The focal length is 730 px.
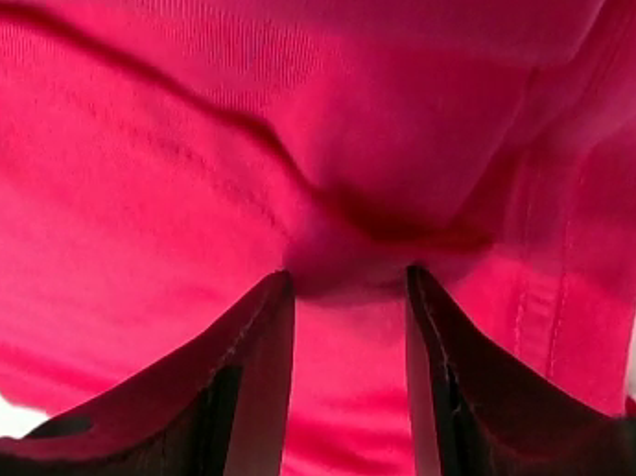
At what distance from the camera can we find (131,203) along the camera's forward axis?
6.70 inches

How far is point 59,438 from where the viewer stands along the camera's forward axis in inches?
2.80

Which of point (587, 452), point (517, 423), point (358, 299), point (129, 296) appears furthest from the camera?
point (129, 296)

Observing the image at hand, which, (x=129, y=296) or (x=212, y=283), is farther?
(x=129, y=296)

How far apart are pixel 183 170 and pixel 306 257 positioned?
0.033m

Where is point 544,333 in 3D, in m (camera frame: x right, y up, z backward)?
(0.050, -0.021, -0.159)

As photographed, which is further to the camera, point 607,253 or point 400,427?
point 400,427

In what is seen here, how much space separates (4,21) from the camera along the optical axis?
13.0 cm

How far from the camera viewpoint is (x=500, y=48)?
0.101 metres

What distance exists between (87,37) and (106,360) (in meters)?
0.179

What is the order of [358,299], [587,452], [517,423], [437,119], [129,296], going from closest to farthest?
1. [587,452]
2. [517,423]
3. [437,119]
4. [358,299]
5. [129,296]

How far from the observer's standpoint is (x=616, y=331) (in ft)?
0.508

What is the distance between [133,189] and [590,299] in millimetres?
101

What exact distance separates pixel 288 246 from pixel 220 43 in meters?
0.053

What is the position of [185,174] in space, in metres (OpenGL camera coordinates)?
(-0.027, 0.013, -0.152)

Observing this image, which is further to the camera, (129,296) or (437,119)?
(129,296)

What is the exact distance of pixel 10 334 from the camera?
30.4 centimetres

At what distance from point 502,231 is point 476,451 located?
0.085m

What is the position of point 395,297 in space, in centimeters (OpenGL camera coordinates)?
(1.9, -1.4, -17.3)

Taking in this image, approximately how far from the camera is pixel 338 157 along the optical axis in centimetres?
13.5

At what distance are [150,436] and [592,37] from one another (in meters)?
0.078

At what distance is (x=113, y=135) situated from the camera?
14.9 centimetres

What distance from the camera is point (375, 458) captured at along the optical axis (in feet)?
0.829
